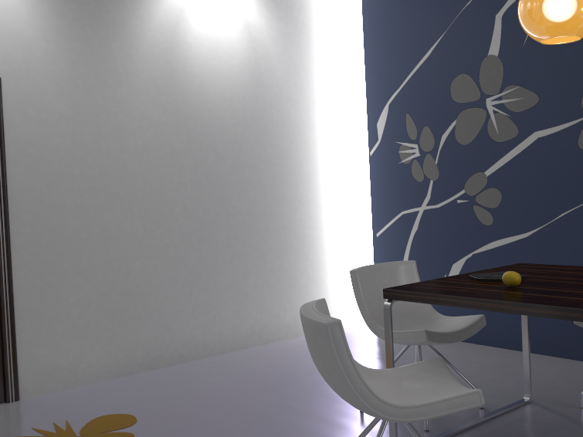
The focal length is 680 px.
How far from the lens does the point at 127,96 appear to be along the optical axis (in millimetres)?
4961

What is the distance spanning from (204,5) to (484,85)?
7.38 feet

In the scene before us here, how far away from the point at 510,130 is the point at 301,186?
187cm

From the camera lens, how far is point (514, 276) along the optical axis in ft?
9.60

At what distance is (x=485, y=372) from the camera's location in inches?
176

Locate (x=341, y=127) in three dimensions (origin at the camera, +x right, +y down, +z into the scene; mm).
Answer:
(462, -834, 6260)

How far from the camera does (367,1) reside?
19.5 feet

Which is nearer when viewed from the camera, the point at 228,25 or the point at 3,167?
the point at 3,167

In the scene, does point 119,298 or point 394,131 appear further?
point 394,131

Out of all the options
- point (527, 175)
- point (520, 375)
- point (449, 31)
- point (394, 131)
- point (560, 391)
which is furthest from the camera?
point (394, 131)

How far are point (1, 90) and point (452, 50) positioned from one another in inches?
127

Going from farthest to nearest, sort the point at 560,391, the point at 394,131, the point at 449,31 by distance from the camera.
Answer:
1. the point at 394,131
2. the point at 449,31
3. the point at 560,391

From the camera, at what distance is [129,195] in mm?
4973

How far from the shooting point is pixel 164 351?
16.9 feet

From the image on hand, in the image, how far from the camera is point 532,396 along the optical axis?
3.90 m

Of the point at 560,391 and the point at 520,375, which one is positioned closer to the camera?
the point at 560,391

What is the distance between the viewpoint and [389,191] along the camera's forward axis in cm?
588

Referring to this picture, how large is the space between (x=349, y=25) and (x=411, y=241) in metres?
2.14

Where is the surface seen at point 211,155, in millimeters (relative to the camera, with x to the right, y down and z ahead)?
(-621, -494, 5399)

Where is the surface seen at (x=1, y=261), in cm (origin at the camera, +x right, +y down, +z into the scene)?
(-182, 27, 443)

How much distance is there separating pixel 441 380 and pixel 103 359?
2903mm

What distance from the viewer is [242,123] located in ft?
18.3

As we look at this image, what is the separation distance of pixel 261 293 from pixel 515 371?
7.09 ft
